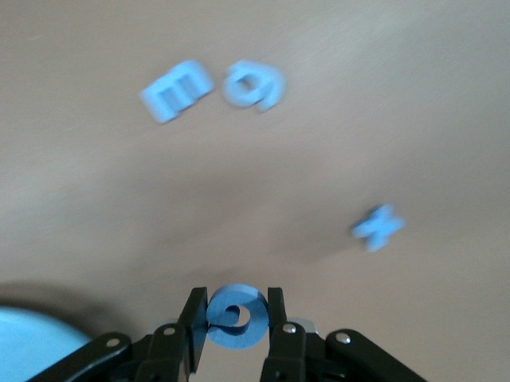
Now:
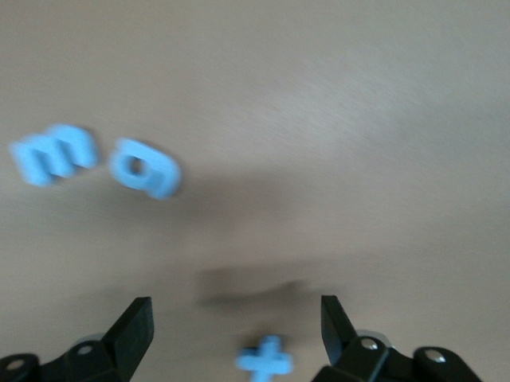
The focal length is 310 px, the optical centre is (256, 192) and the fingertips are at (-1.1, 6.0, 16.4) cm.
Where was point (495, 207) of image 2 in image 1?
out of view
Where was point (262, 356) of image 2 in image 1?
[377, 219]
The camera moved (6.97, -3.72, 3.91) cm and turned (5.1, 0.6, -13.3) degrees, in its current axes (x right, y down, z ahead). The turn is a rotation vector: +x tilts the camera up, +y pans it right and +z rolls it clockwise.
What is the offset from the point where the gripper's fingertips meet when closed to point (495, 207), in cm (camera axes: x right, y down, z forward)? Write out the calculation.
In image 1: out of view, so can't triangulate
Estimated depth ≈ 17.0 cm
Right of the camera ≈ 13.3 cm
Down from the camera ≈ 0.8 cm
From the fingertips = (right, down, depth) - fingertips = (13.3, 0.8, 17.0) - (-1.1, 6.0, 16.4) = (14.4, -5.2, 0.6) cm
Is that point where the fingertips would close? no
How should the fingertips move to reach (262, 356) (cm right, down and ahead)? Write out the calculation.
In image 1: (377, 219)
Lens distortion: small
Corrected for the turn = (377, 219) rotated by (-5.1, -0.6, 13.3) degrees = (362, 274)
Parallax in x = 362 - 262 = 100 px
Pixels from centre = 362 - 256 = 106 px
Depth = (focal length * move right - pixels from centre * move ahead) / parallax = (310 * 6.97 - 106 * 3.91) / 100 = (2160.7 - 414.46) / 100 = 1746.24 / 100 = 17.5 cm
Right of the camera = (x - centre x) * depth / focal length = (262 - 256) * 17.5 / 310 = 0.3 cm
Down from the camera = (y - centre y) * depth / focal length = (356 - 192) * 17.5 / 310 = 9.3 cm
From the fingertips = (right, down, depth) - fingertips = (0.3, 9.3, 17.5) - (-1.1, 6.0, 16.4) = (1.4, 3.3, 1.1) cm
Is that point where the fingertips would close? no
